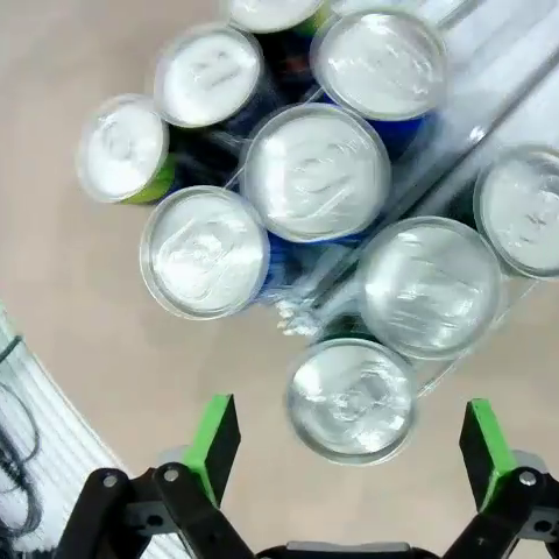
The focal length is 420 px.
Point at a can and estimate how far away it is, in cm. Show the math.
Position in the image: (317, 174)
Edges: (242, 173), (389, 173)
Span in the image = 389 − 242 = 147 px
Real span ≈ 5.5 cm
Depth = focal length × real span / span in the image = 420 × 5.5 / 147 = 15.7 cm
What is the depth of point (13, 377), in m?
0.486
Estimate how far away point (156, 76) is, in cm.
16.7
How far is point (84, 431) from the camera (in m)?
0.479
